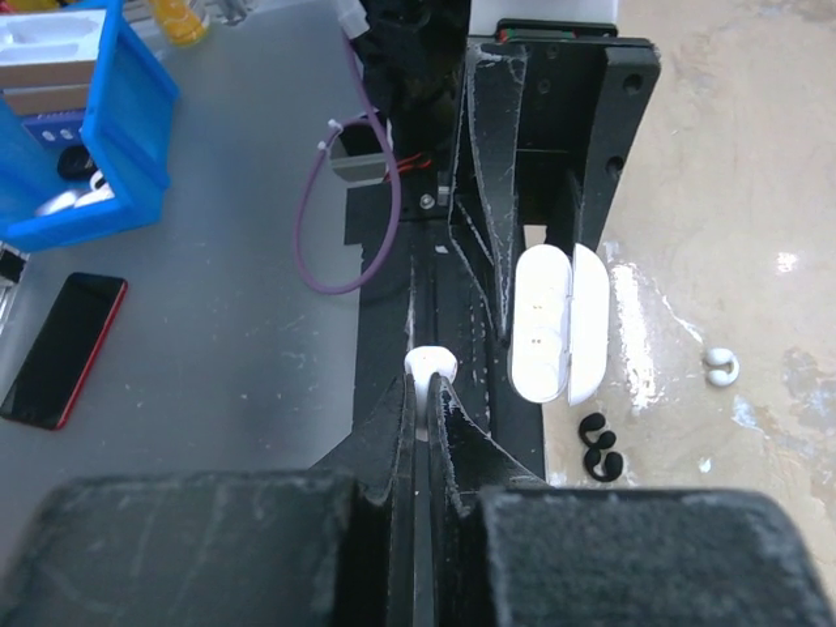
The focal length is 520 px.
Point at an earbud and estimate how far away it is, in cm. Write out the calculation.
Pixel: (724, 372)
Opposite edges: (720, 348), (725, 386)
Size in the image = sqrt((725 - 720)^2 + (386 - 348)^2) = 38 px
Real size ≈ 2.7 cm
Depth = focal length * real size / size in the image = 520 * 2.7 / 38 = 36.9 cm
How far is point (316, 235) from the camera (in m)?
0.498
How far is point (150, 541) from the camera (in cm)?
3.1
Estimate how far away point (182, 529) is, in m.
0.032
